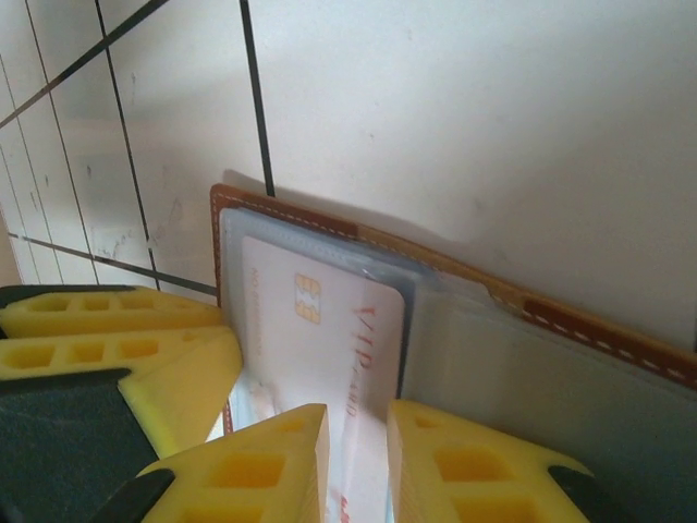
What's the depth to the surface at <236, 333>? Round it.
approx. 13cm
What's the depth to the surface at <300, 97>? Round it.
approx. 11cm
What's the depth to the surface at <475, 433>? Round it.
approx. 7cm
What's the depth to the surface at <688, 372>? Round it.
approx. 6cm
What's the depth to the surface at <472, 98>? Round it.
approx. 8cm
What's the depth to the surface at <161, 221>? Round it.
approx. 18cm
